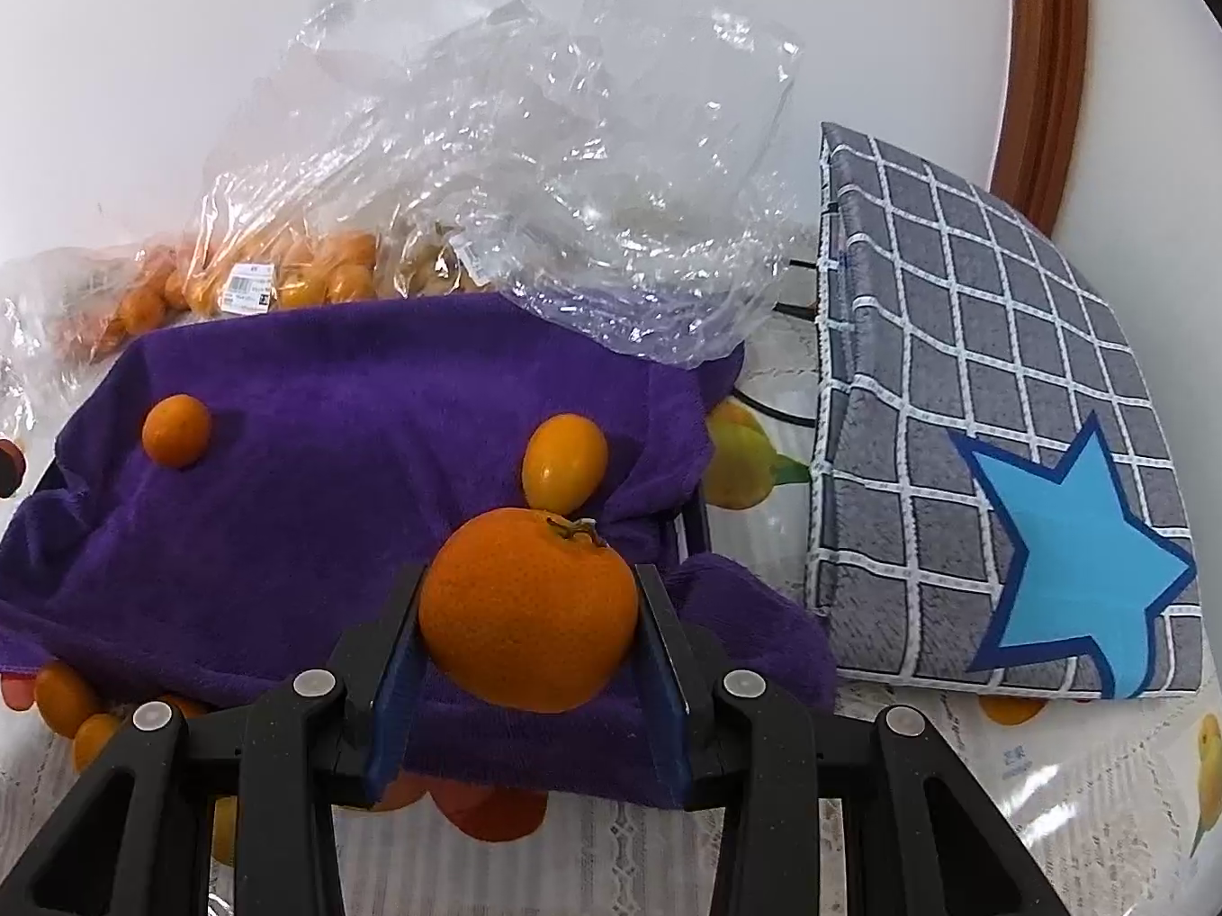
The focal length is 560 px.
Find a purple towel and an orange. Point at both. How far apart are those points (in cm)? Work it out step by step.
Purple towel: pixel (365, 427), depth ~ 26.0 cm
Orange: pixel (525, 602), depth ~ 9.2 cm
Offset across the image ~ 8.5 cm
Depth offset = 26.0 - 9.2 = 16.8 cm
Distance = sqrt(offset across the image**2 + depth offset**2) = sqrt(8.5**2 + 16.8**2) = 18.8 cm
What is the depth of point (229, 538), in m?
0.220
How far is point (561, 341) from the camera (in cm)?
25.7
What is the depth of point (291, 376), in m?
0.293
